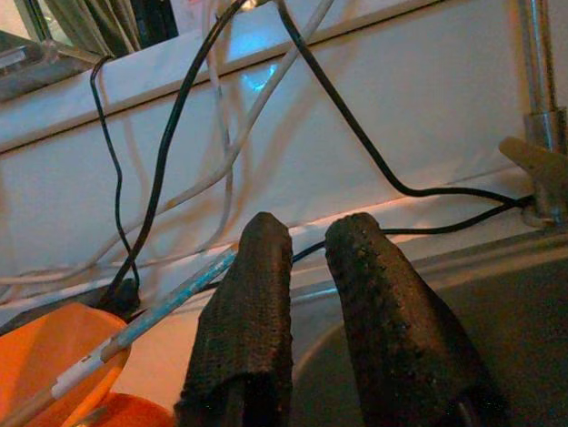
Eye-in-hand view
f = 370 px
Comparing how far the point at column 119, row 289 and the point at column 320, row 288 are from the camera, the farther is the point at column 119, row 289.
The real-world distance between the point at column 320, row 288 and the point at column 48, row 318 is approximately 7.6 in.
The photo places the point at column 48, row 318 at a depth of 9.3 in.
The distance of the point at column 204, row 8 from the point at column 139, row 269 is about 10.1 in.
